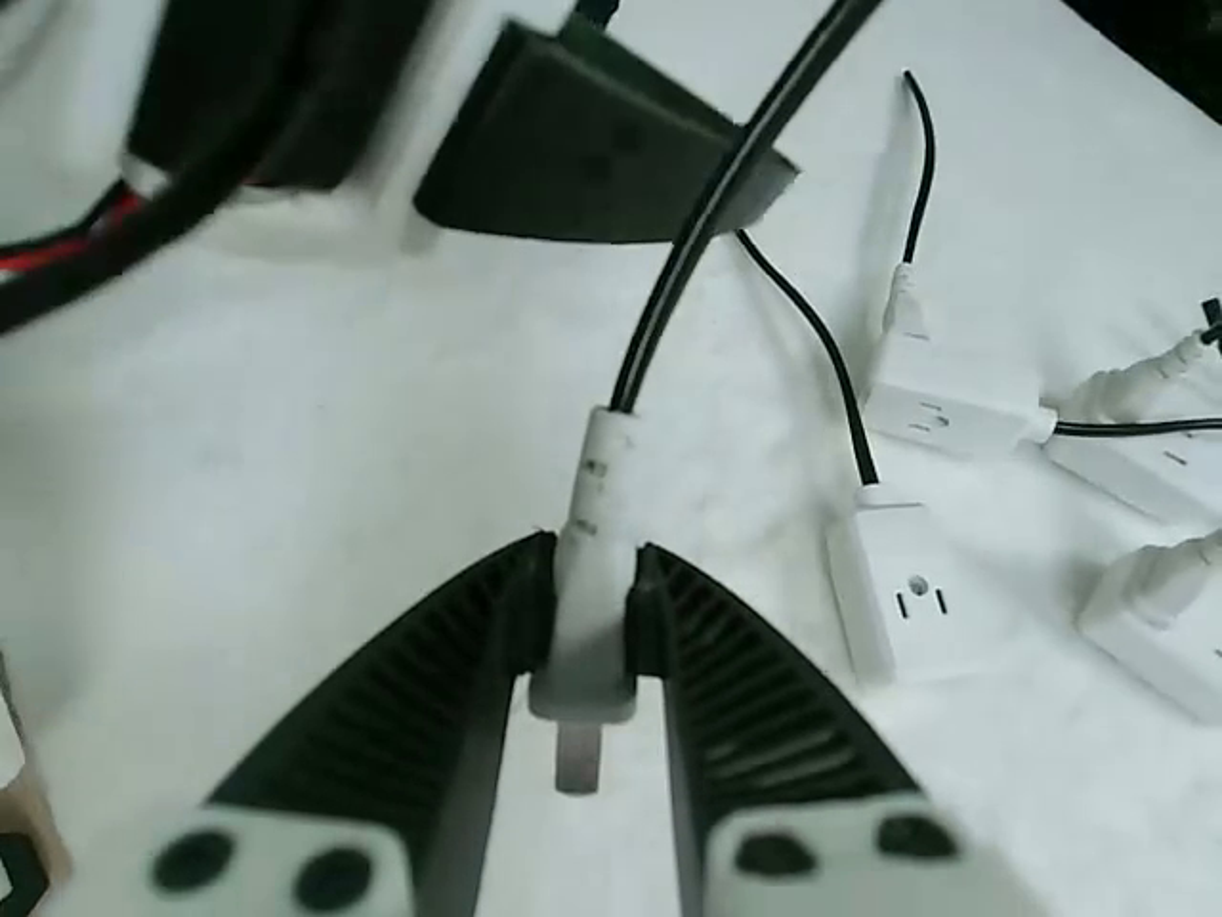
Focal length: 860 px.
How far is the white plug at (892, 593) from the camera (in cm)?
23.5
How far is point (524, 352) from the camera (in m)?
0.28
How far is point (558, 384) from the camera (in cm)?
28.0
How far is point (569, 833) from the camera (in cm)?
21.3
